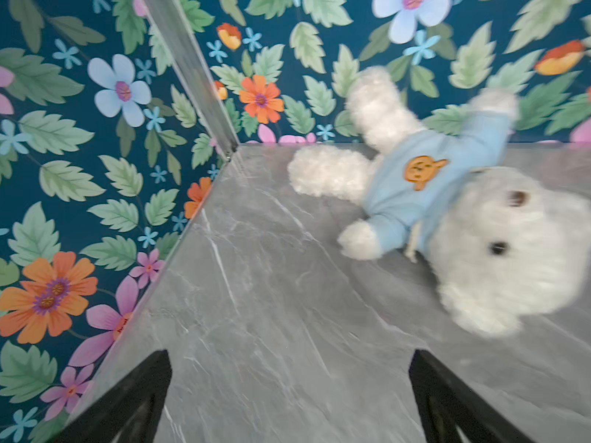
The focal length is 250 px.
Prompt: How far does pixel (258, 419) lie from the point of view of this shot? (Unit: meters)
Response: 0.245

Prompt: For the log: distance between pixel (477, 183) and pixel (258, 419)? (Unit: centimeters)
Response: 28.7

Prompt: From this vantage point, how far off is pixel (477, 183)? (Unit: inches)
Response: 8.1

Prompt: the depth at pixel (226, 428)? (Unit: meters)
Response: 0.247

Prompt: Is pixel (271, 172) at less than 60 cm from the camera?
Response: Yes

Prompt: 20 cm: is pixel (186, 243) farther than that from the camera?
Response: Yes

